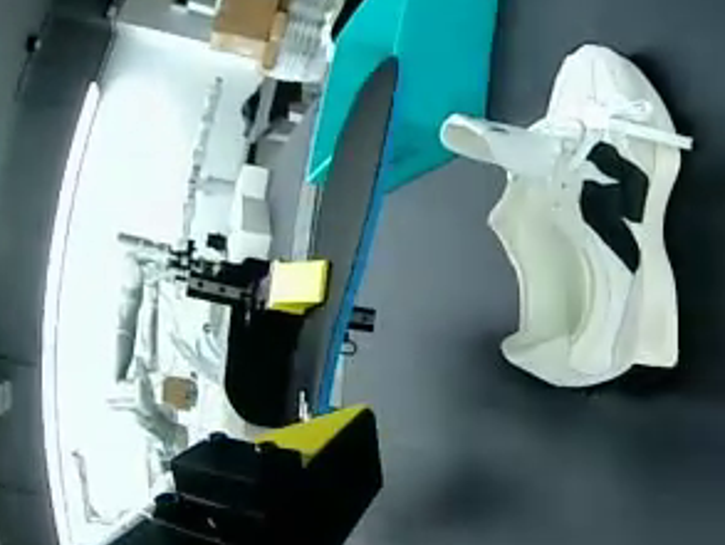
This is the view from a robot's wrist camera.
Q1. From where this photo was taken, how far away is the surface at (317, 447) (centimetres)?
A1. 10

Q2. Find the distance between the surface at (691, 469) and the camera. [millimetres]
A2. 297

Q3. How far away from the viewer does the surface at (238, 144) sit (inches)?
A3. 177

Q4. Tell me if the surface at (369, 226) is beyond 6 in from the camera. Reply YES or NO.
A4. YES

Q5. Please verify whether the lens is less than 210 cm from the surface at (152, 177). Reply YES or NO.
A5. NO

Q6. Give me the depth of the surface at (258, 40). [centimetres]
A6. 271

